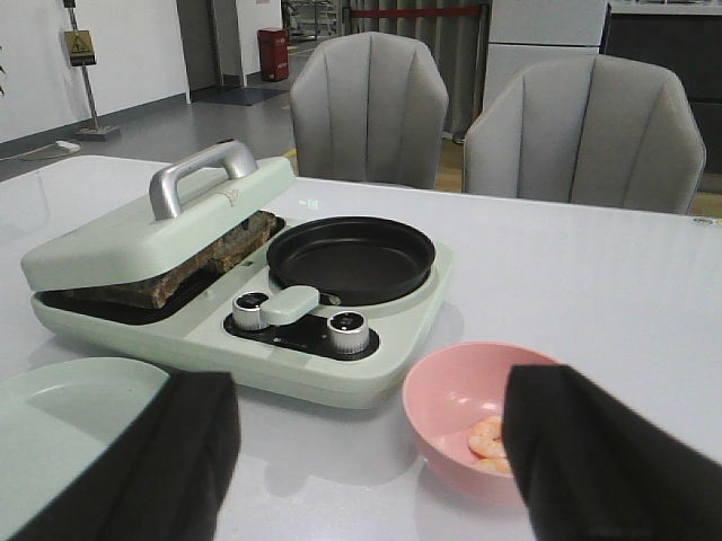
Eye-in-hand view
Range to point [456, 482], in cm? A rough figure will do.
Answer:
~34 cm
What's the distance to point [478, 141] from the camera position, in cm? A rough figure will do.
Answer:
~124 cm
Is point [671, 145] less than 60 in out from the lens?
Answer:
Yep
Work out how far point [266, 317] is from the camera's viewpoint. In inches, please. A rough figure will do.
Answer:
~16 in
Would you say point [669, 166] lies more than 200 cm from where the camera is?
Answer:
Nope
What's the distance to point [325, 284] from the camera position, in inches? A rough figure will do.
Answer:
~20 in
